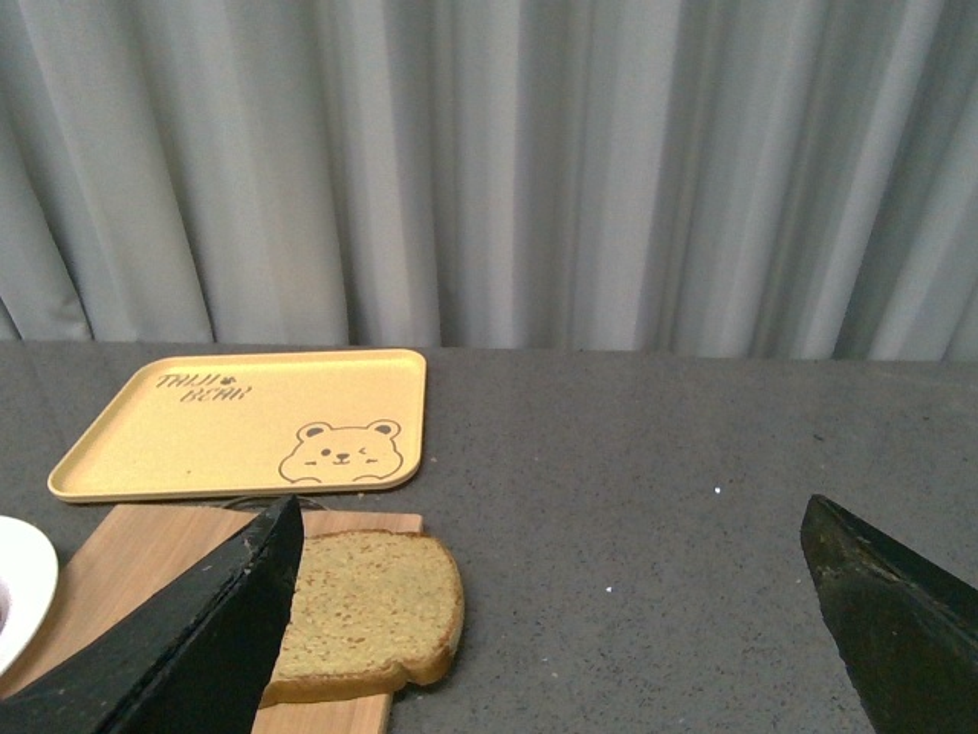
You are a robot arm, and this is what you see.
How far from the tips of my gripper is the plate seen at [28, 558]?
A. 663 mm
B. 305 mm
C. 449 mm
C
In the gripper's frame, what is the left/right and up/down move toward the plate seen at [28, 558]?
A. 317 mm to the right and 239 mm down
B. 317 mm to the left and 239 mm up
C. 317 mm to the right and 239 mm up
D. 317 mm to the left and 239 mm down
D
